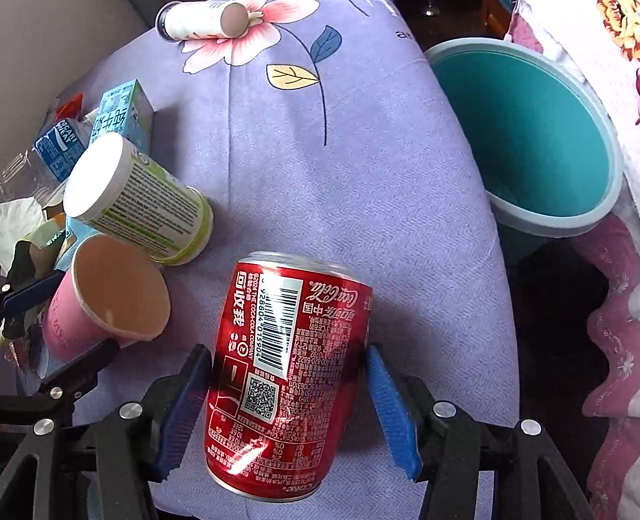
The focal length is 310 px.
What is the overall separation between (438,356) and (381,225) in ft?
0.248

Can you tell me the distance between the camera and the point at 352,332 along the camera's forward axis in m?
0.111

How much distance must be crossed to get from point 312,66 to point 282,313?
0.696 feet

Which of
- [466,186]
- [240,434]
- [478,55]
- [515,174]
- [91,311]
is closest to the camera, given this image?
[240,434]

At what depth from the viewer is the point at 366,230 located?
171mm

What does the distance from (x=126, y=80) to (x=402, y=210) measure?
40.0cm

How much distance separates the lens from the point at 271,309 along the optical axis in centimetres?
10.3

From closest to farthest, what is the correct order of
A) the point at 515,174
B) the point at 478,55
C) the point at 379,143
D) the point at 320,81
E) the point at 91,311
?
the point at 91,311
the point at 379,143
the point at 320,81
the point at 478,55
the point at 515,174

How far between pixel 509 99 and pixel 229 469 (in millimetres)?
455

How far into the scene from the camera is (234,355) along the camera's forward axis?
105 mm

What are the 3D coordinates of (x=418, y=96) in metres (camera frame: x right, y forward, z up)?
(0.069, 0.186, 0.112)

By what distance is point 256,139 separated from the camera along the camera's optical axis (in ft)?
0.693

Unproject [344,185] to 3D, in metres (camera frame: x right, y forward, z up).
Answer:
(0.015, 0.182, 0.044)

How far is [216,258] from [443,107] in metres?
0.180

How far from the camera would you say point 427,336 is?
14.7 centimetres

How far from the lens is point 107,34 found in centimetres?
56.5

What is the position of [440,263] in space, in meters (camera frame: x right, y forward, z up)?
(0.063, 0.155, -0.002)

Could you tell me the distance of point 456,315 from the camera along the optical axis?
0.479ft

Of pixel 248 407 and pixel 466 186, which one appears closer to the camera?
pixel 248 407

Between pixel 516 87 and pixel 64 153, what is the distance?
526 millimetres

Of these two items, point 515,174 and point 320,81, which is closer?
point 320,81

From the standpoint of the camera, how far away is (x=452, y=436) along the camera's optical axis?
6.6 centimetres

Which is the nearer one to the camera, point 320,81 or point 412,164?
point 412,164
